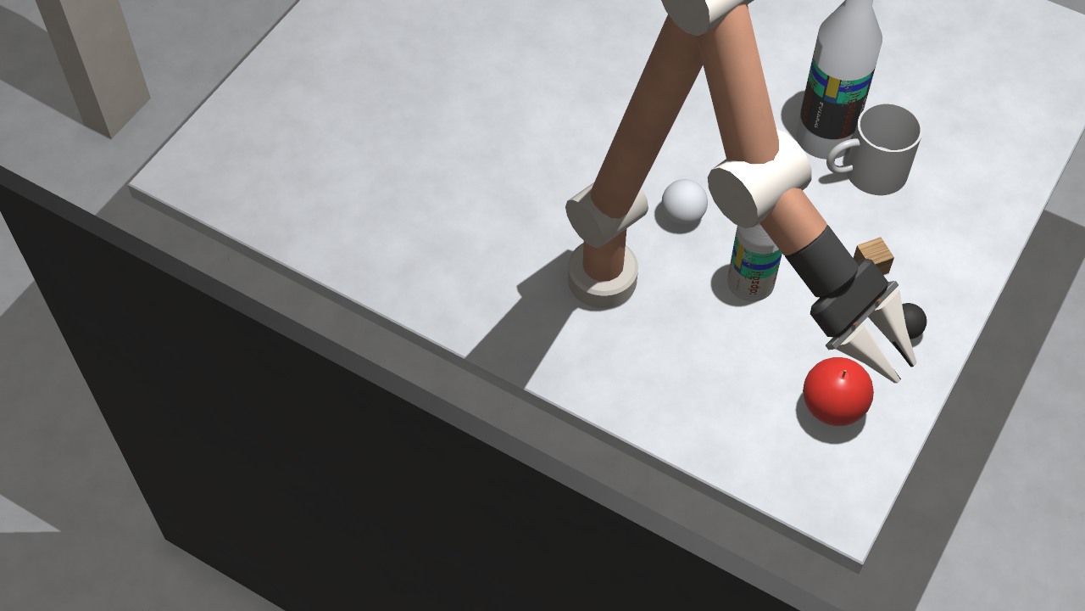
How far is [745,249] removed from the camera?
1.722 metres

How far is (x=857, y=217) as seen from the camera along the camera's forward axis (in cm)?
186.8

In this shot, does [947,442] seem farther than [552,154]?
Yes

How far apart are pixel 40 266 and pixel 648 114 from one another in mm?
784

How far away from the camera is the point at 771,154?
4.349ft

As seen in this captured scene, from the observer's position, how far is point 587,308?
1.794m

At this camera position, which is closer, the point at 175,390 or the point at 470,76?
the point at 175,390

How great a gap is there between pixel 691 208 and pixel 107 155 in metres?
1.500

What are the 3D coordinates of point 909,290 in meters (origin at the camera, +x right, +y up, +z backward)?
(0.443, 0.018, -1.809)

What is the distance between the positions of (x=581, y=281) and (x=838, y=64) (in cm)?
39.7

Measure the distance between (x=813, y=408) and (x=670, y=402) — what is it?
162mm

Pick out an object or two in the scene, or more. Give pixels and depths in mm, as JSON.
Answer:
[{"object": "ball", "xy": [684, 202], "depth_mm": 1817}, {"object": "cube", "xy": [876, 253], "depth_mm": 1799}]

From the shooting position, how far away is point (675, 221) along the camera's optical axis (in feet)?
6.030

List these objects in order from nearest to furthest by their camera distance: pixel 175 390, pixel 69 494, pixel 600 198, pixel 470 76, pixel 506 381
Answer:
pixel 600 198
pixel 506 381
pixel 175 390
pixel 470 76
pixel 69 494

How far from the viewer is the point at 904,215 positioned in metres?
1.870

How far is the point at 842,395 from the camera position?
165.3cm

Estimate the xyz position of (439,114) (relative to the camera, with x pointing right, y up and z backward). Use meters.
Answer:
(-0.134, 0.249, -1.958)

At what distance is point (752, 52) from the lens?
129.3cm
